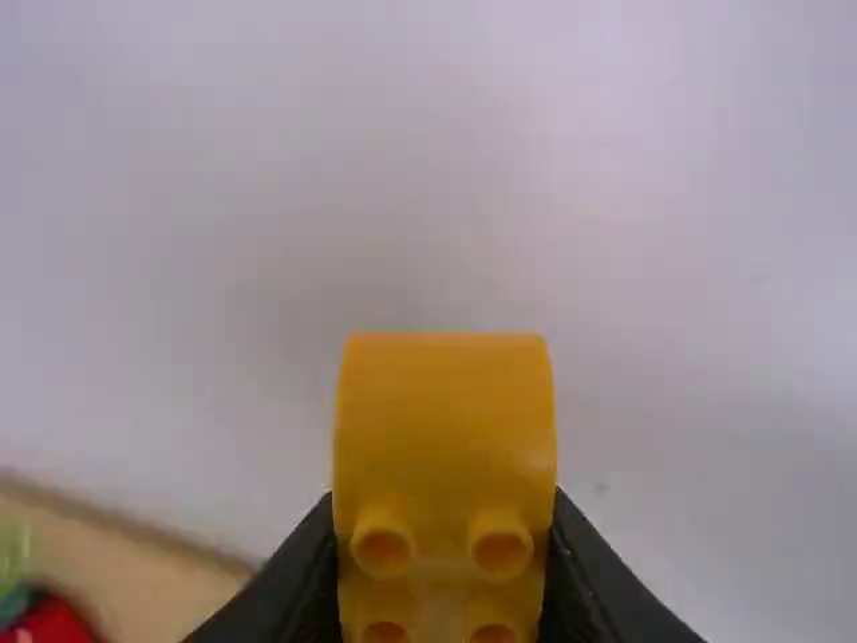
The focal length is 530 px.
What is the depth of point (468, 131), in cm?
16.4
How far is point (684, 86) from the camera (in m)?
0.154
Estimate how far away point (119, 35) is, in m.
0.162
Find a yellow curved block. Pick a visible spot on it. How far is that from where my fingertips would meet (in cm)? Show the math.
Where the fingertips would meet: at (442, 516), depth ≈ 9.5 cm
Yellow curved block: at (445, 441), depth ≈ 7.5 cm
Forward = object depth − fingertip depth = 7.5 − 9.5 = -2.0 cm
Right of the fingertips ≈ 0.0 cm
Down from the fingertips ≈ -1.8 cm
Total distance = √(forward² + right² + down²) = √((-2.0)² + 0.0² + (-1.8)²) = 2.7 cm
